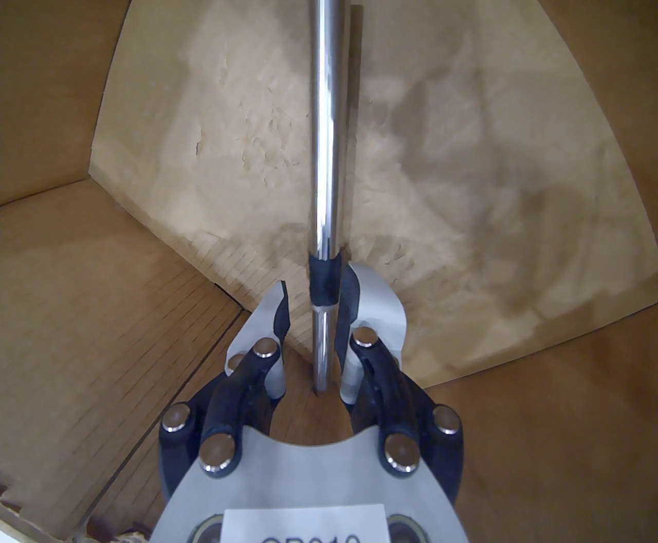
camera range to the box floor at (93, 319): 5 in
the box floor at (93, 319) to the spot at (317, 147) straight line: 6 in
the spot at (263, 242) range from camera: 6 in
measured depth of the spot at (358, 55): 4 in
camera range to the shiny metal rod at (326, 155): 4 in
